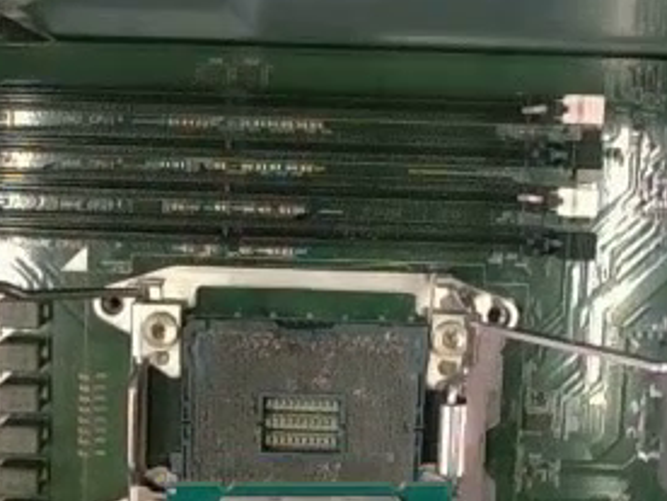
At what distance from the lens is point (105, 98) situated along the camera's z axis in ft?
0.742

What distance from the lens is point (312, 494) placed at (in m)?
0.158

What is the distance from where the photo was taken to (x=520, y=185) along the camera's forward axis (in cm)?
23.2

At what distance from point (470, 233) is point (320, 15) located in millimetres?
70

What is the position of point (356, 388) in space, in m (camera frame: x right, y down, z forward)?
(0.005, 0.034, 0.236)

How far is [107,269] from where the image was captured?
0.231 meters

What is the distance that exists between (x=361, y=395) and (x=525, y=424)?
1.66 inches

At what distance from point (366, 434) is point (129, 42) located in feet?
0.364

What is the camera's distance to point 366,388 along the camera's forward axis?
23.6 centimetres

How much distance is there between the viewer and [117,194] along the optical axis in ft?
0.749

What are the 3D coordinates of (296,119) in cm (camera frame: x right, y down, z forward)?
(-0.9, -3.1, 23.0)

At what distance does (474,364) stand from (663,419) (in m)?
0.053

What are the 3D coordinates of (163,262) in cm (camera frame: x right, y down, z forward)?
(-4.2, 0.3, 23.1)

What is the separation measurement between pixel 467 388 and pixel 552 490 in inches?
1.46

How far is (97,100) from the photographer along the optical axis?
226 mm

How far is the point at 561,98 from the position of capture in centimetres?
22.5

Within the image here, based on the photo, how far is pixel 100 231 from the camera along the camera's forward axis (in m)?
0.229

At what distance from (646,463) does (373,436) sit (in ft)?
0.227
